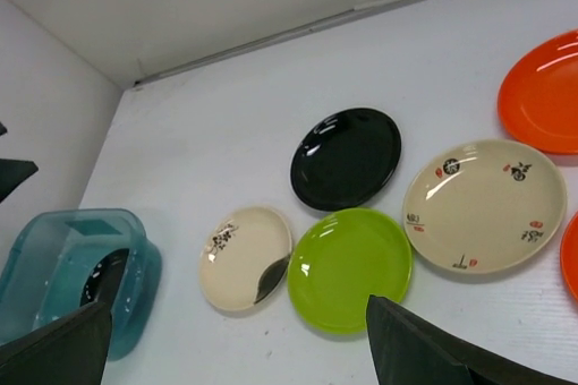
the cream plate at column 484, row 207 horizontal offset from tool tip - Right by 0.245m
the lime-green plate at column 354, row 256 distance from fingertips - 0.389m
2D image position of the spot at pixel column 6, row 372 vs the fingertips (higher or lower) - Lower
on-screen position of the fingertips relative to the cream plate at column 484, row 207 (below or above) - Below
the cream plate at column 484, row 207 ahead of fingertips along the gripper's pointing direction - 0.247m
